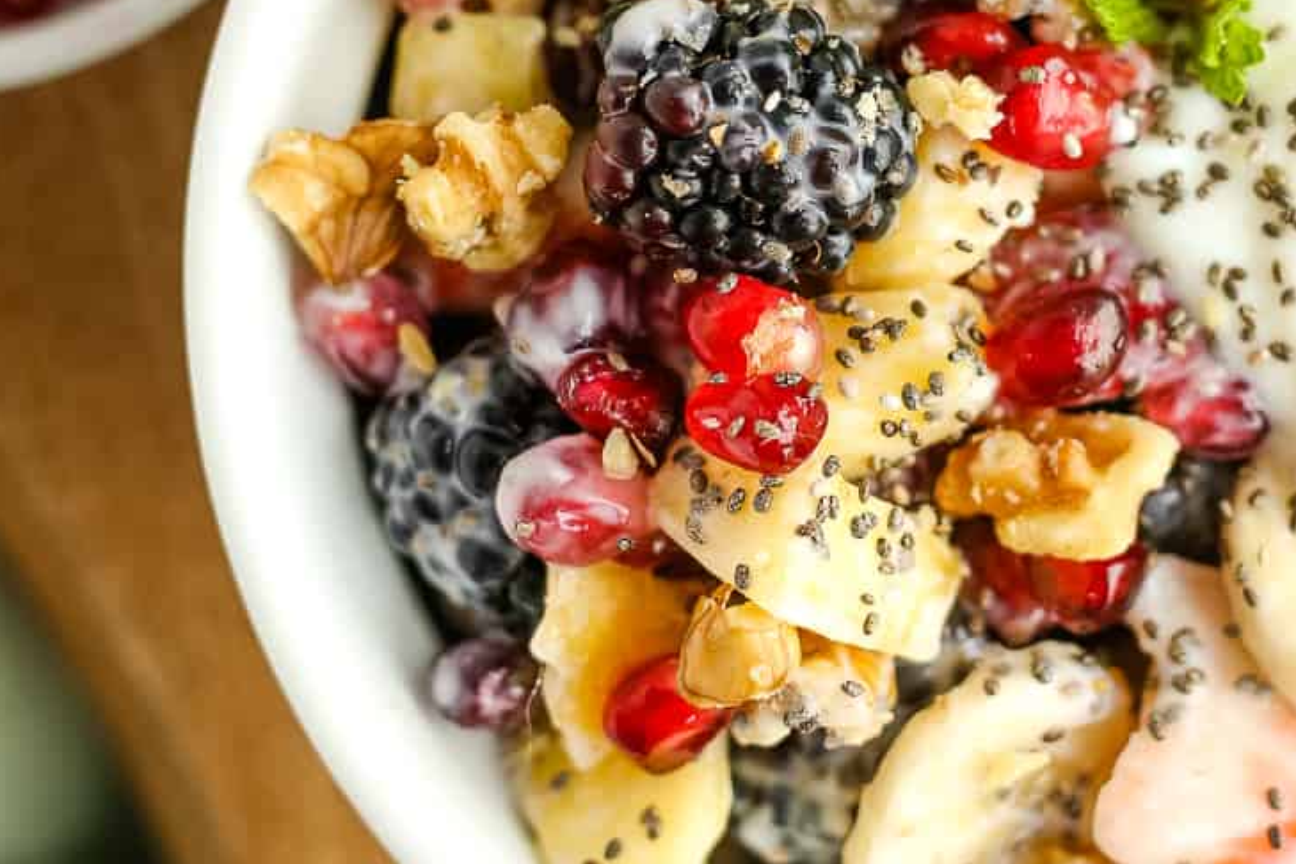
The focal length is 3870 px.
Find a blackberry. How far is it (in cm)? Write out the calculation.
Pixel: (745, 137)
Opposite edges: (607, 79), (898, 198)
Size in pixels = √((898 - 607)² + (198 - 79)²) = 314 px
True size ≈ 2.3 cm
Depth = focal length · true size / size in pixels = 3870 · 2.3 / 314 = 28.3 cm
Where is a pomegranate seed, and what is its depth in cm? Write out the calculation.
Pixel: (575, 505)
Opposite edges: (502, 479), (660, 537)
Size in pixels = √((660 - 502)² + (537 - 479)²) = 168 px
True size ≈ 1.3 cm
Depth = focal length · true size / size in pixels = 3870 · 1.3 / 168 = 29.9 cm
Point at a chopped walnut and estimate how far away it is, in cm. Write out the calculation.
Pixel: (1058, 480)
Opposite edges: (936, 495), (1170, 464)
Size in pixels = √((1170 - 936)² + (495 - 464)²) = 236 px
True size ≈ 1.8 cm
Depth = focal length · true size / size in pixels = 3870 · 1.8 / 236 = 29.5 cm
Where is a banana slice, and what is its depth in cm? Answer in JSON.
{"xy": [982, 784], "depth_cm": 30.9}
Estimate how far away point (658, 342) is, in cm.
30.1
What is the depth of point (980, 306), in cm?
30.6
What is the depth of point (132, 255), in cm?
37.9
